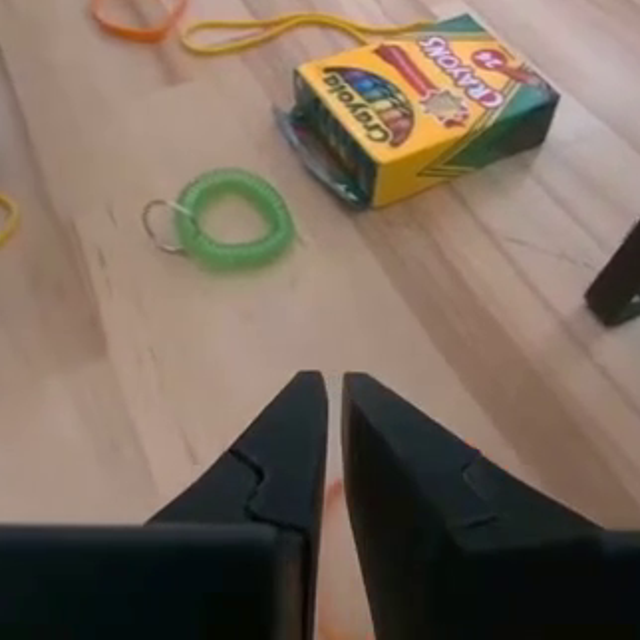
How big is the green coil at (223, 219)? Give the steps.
Real span ≈ 4.7 cm
Edge pixels: (175, 219), (291, 219)
Apparent span = 291 − 175 = 116 px
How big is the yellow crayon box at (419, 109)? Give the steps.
Real span ≈ 11.2 cm
Edge pixels: (297, 150), (533, 71)
Apparent span = √((533 − 297)² + (150 − 71)²) = 249 px
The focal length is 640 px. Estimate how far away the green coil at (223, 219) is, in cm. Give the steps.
Distance = focal length × real span ÷ apparent span = 640 × 4.7 ÷ 116 = 25.9 cm
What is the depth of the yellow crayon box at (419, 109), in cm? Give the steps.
Distance = focal length × real span ÷ apparent span = 640 × 11.2 ÷ 249 = 28.8 cm
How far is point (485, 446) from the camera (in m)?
0.216
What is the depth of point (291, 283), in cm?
25.4
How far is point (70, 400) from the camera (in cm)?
22.5
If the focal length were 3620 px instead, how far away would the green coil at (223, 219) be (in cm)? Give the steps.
Distance = focal length × real span ÷ apparent span = 3620 × 4.7 ÷ 116 = 146.7 cm
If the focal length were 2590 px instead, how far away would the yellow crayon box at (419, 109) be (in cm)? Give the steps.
Distance = focal length × real span ÷ apparent span = 2590 × 11.2 ÷ 249 = 116.5 cm
